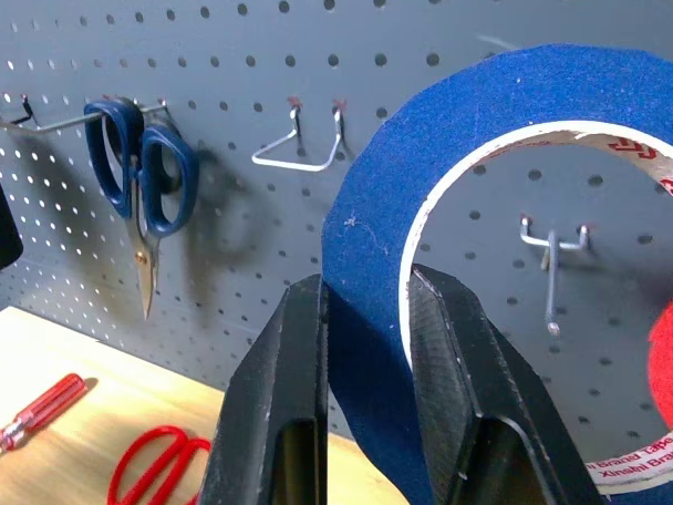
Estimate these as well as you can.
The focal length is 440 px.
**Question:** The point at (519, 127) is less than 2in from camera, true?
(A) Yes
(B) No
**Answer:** (B) No

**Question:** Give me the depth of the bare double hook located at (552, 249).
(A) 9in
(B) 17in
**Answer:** (A) 9in

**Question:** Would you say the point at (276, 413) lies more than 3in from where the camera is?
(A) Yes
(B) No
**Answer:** (B) No

